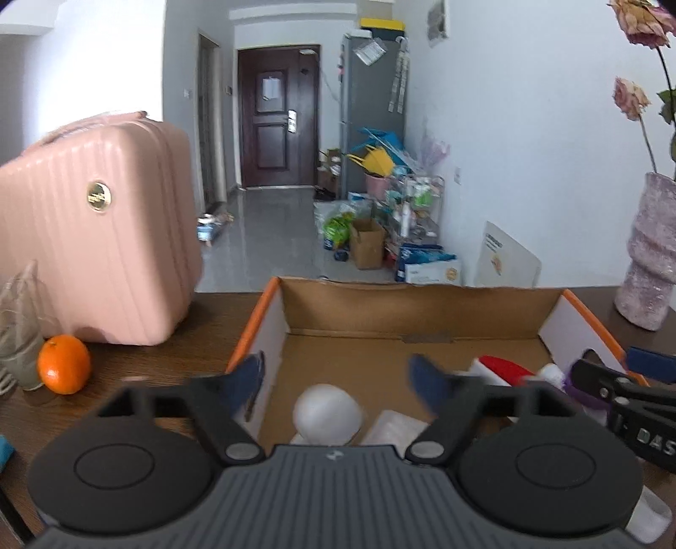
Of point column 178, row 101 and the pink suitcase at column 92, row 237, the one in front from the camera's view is the pink suitcase at column 92, row 237.
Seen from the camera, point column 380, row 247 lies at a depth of 2.07m.
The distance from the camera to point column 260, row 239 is 2.70m.
